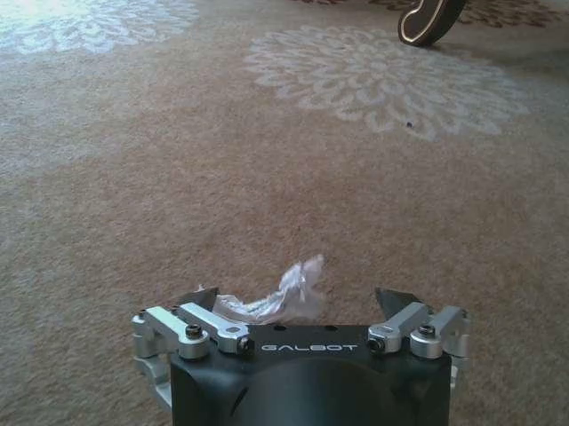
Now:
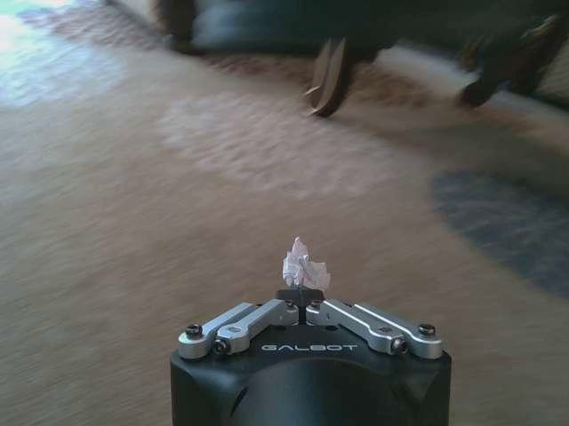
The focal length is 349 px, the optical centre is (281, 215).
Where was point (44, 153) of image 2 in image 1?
[133, 101]
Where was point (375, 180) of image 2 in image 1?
[508, 117]
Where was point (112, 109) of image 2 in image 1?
[192, 51]
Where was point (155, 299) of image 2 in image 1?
[288, 263]
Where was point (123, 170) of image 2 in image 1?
[218, 116]
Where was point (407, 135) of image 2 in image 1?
[532, 61]
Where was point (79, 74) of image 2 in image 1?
[151, 17]
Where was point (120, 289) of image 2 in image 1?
[247, 251]
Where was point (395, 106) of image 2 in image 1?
[506, 27]
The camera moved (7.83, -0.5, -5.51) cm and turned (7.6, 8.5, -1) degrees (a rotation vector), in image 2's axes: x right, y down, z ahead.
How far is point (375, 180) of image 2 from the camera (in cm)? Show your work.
Match in image 1: (508, 117)
Lens distortion: small
Without the rotation = (508, 117) rotated by (-7.6, -8.5, 1) degrees = (437, 174)
Parallax in x = 437 − 375 = 62 px
Pixels from centre = 437 − 281 = 156 px
Depth = (focal length × move right − pixels from centre × move ahead) / parallax = (349 × 7.83 − 156 × (-5.51)) / 62 = (2732.67 − (-859.56)) / 62 = 3592.23 / 62 = 57.9 cm
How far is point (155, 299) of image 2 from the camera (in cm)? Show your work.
Match in image 1: (288, 263)
Lens distortion: small
Without the rotation = (288, 263) rotated by (-7.6, -8.5, 1) degrees = (234, 312)
Parallax in x = 234 − 155 = 79 px
Pixels from centre = 234 − 281 = -47 px
Depth = (focal length × move right − pixels from centre × move ahead) / parallax = (349 × 7.83 − (-47) × (-5.51)) / 79 = (2732.67 − 258.97) / 79 = 2473.7 / 79 = 31.3 cm
